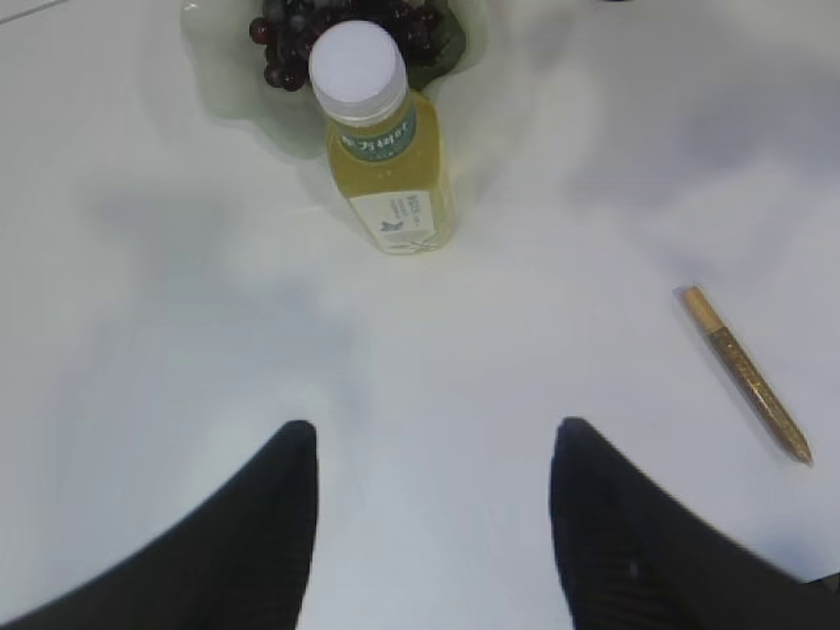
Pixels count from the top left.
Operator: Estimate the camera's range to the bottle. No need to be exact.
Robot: 12 in
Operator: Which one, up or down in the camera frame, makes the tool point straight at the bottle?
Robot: Up
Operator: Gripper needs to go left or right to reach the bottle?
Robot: Left
